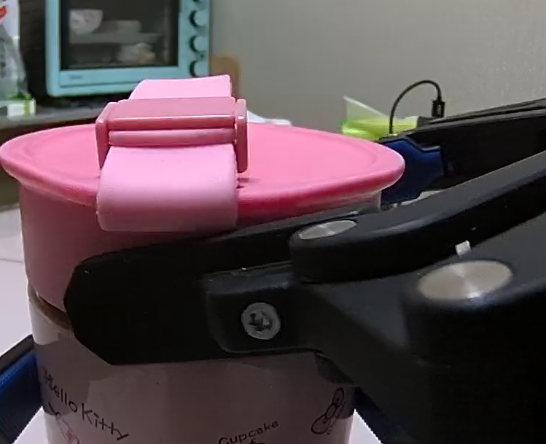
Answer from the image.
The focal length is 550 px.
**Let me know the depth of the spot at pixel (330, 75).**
~1146 mm

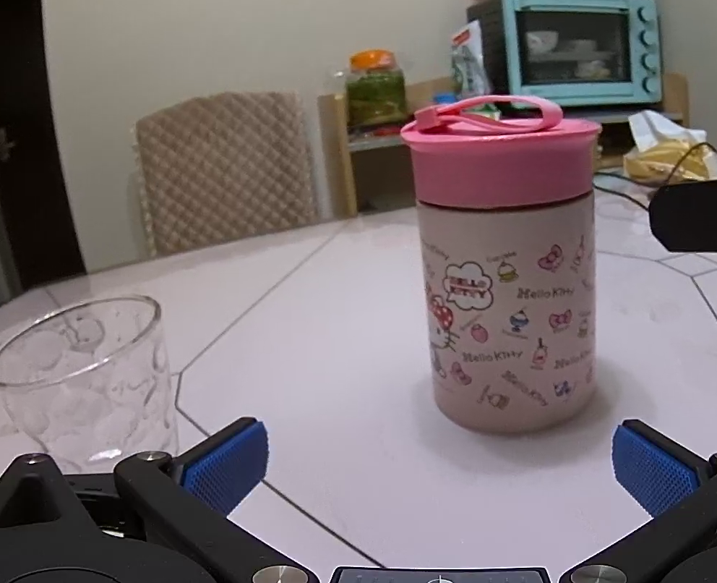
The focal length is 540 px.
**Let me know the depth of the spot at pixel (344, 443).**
~268 mm

